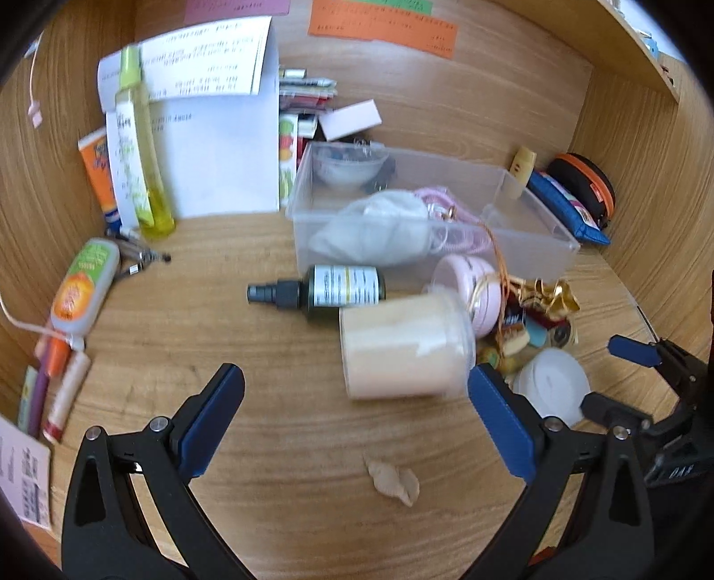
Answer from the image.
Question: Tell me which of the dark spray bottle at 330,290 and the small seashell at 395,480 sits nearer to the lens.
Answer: small seashell

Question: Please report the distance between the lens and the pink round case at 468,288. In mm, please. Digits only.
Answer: 163

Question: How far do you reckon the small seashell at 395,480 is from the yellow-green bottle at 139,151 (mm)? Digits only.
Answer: 330

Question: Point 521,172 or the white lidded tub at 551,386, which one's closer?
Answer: white lidded tub at 551,386

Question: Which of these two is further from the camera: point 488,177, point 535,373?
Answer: point 488,177

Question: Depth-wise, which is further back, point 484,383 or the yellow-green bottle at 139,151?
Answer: yellow-green bottle at 139,151

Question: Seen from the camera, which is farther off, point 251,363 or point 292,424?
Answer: point 251,363

